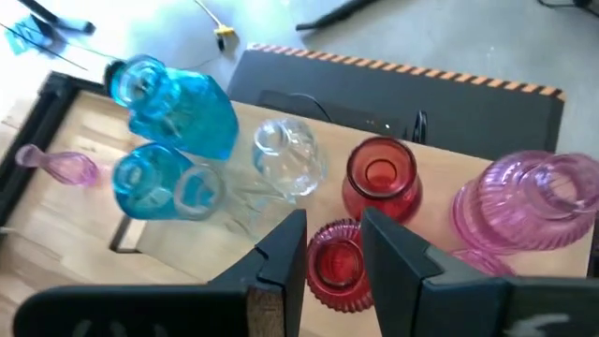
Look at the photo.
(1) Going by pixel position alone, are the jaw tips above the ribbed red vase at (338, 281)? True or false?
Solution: true
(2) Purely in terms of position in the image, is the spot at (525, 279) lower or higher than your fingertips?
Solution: lower
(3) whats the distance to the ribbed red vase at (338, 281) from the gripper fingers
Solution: 3.3 inches
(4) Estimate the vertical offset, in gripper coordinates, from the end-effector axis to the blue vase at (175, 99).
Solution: up 0.8 inches
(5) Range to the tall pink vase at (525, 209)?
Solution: 6.9 inches
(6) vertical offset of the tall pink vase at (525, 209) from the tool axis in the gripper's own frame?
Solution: down 1.1 inches
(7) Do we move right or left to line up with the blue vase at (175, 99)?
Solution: left
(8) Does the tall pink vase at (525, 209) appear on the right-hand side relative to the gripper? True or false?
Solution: true
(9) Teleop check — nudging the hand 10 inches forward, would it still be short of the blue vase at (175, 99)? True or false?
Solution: false
